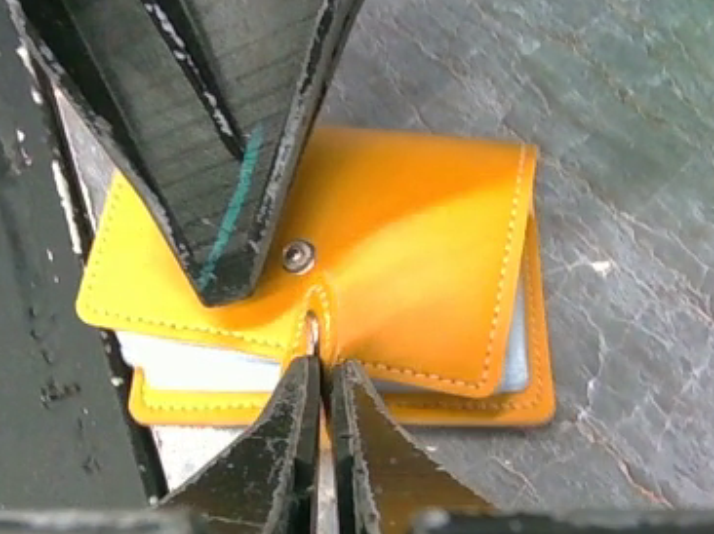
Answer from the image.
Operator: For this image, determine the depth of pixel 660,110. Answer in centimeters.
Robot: 22.3 centimeters
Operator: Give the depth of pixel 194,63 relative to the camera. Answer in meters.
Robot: 0.145 meters
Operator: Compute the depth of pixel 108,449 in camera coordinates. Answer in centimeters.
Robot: 18.7 centimeters
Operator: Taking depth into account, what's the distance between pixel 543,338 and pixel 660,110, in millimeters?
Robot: 83 millimeters
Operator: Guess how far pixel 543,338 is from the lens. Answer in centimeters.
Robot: 18.8 centimeters
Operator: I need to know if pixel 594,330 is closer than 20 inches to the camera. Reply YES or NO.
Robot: YES
